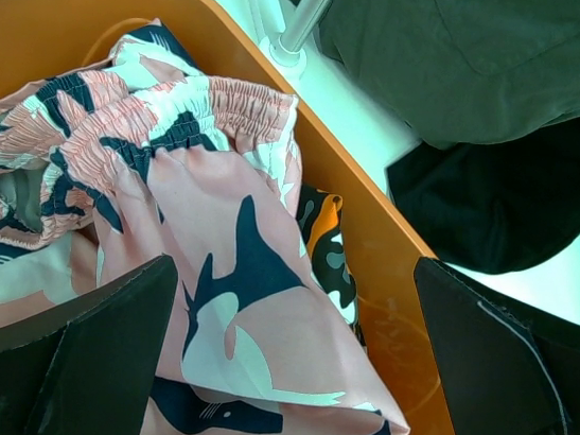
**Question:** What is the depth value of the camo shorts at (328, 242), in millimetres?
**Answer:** 255 millimetres

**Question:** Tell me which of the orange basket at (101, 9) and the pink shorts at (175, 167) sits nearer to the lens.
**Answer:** the pink shorts

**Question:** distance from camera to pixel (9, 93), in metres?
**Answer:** 0.283 metres

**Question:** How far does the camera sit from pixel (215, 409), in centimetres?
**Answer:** 21.4 centimetres

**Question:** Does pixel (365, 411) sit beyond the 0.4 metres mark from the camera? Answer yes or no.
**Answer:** no

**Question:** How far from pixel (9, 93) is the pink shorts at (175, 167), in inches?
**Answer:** 7.7 inches

